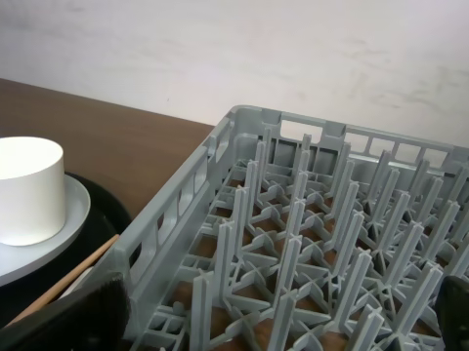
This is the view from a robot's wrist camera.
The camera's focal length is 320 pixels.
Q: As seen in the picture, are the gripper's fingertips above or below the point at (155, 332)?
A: above
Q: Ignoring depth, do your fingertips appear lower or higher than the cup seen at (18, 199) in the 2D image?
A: lower
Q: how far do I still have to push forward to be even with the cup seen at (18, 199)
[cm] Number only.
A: 15.2
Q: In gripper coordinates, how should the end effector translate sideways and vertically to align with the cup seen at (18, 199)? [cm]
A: left by 21.5 / down by 5.4
